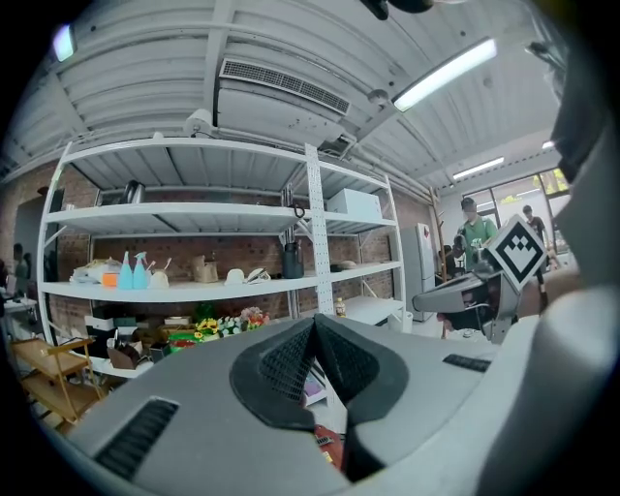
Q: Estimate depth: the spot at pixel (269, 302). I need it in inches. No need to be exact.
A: The depth is 53in.
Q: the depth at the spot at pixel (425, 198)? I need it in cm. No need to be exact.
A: Estimated at 352cm.
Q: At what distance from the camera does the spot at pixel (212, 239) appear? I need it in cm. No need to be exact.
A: 115cm.
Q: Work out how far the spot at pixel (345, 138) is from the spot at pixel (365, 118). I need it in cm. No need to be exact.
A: It's about 48cm.
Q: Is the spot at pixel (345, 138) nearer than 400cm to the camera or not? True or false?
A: True.
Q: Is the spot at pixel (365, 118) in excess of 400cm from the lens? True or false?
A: False.
